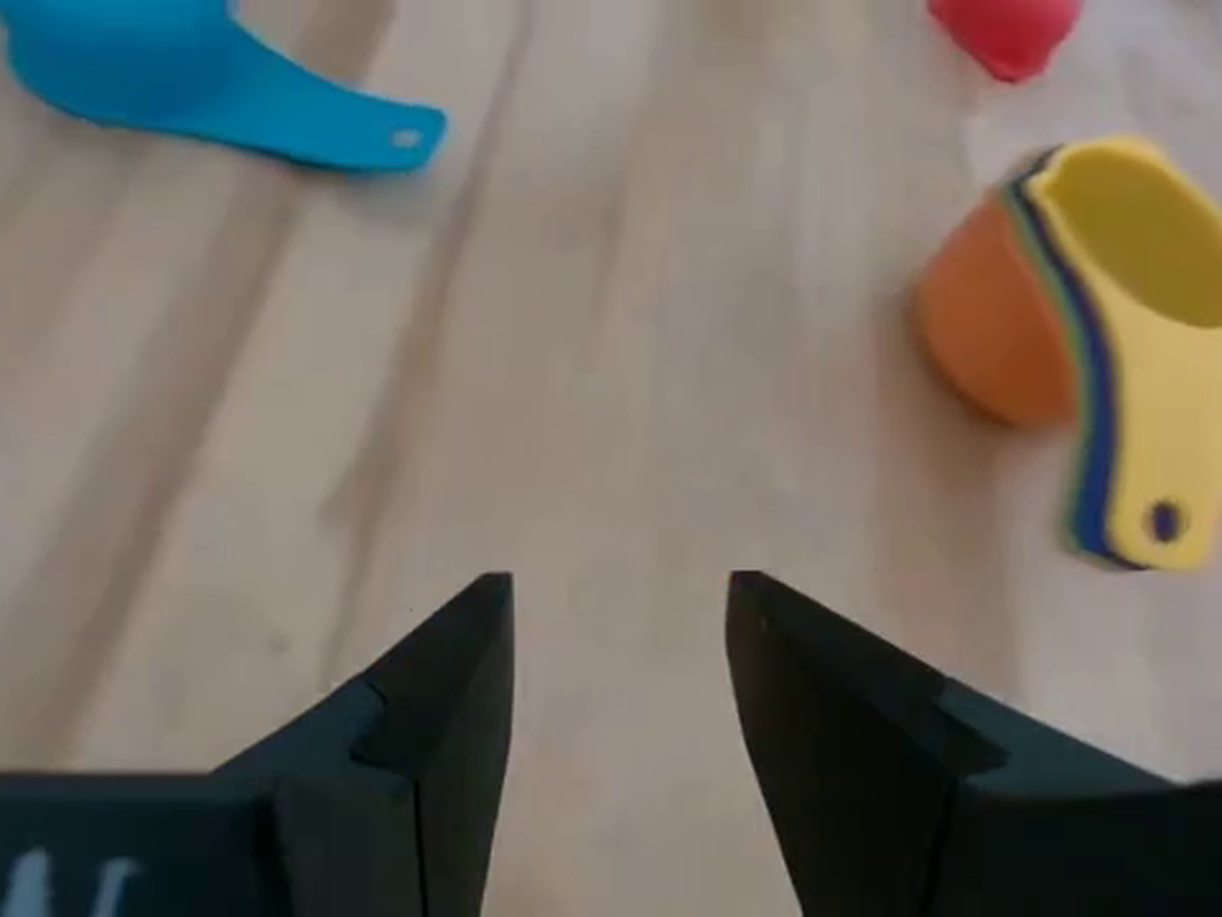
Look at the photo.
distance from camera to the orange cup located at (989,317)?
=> Roughly 24.6 cm.
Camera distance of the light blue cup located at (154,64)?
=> Looks like 22.6 cm.
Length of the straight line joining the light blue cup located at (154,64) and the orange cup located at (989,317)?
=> The distance is about 25.0 cm.
